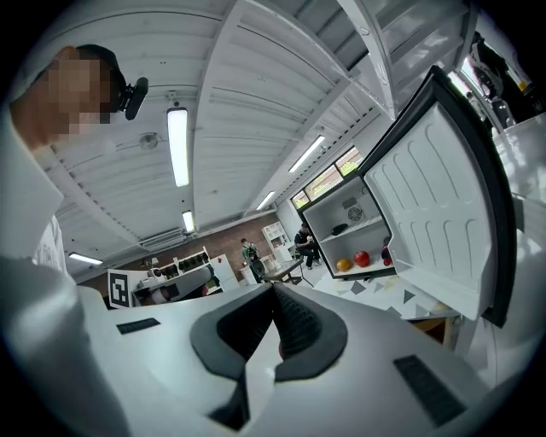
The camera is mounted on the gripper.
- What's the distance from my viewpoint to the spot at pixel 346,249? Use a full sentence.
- The distance between the lens and the spot at pixel 346,249 is 0.73 metres.
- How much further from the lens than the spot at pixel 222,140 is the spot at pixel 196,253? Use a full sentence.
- Compared with the spot at pixel 222,140, the spot at pixel 196,253 is farther from the lens by 1.89 metres.
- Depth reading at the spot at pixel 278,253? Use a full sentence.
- The spot at pixel 278,253 lies at roughly 4.28 metres from the camera.
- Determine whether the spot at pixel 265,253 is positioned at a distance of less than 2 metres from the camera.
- No.
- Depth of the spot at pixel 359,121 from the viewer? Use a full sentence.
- From the lens, the spot at pixel 359,121 is about 2.40 metres away.
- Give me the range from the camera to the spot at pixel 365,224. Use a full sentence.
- Along the camera's viewing axis, the spot at pixel 365,224 is 0.48 metres out.
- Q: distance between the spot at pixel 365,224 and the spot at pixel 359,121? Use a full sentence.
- The spot at pixel 359,121 lies at a distance from the spot at pixel 365,224 of about 3.54 metres.
